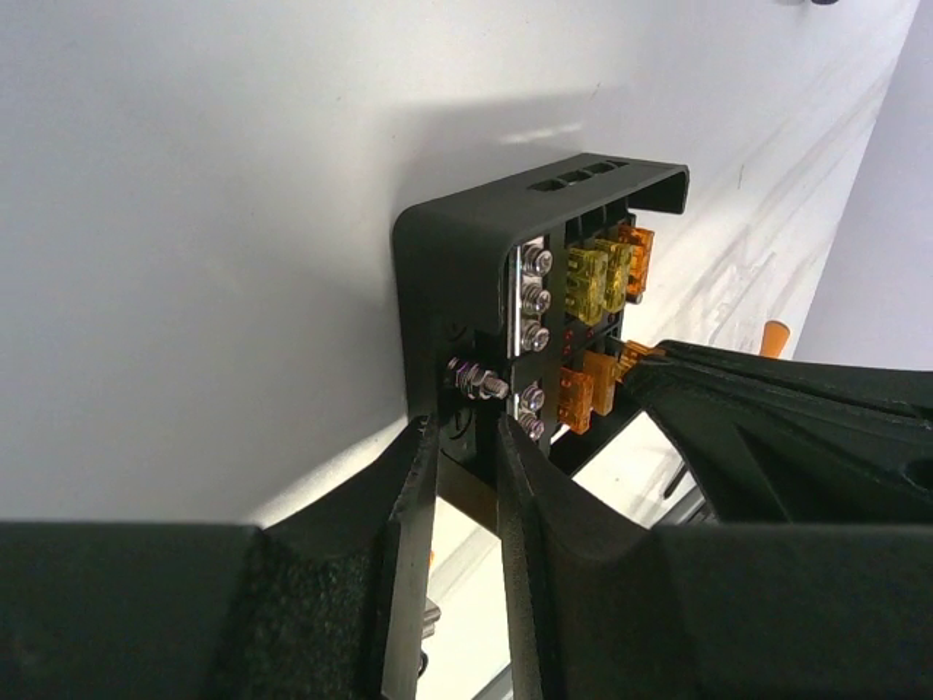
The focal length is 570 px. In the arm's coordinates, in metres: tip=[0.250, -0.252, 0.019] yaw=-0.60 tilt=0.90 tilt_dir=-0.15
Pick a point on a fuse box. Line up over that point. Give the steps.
Fuse box: pixel (452, 292)
Going straight down, the gripper lands at: (443, 421)
Offset right in the image ≈ -0.005 m
Offset up in the image ≈ 0.041 m
Image right, in the arm's axes = (cos(yaw), sin(yaw)) = (cos(-0.60), sin(-0.60)) = (0.825, -0.565)
Image up, in the arm's axes = (-sin(yaw), cos(yaw)) = (0.565, 0.825)
Move = offset right · image right + offset up · image up = -0.005 · (0.825, -0.565) + 0.041 · (0.565, 0.825) = (0.019, 0.037) m
New position = tip + move = (0.250, -0.252) + (0.019, 0.037) = (0.269, -0.215) m
Distance to move = √(0.019² + 0.037²) = 0.042 m
Lined up to begin with (within 0.02 m)? 0.042 ≥ 0.02, so no
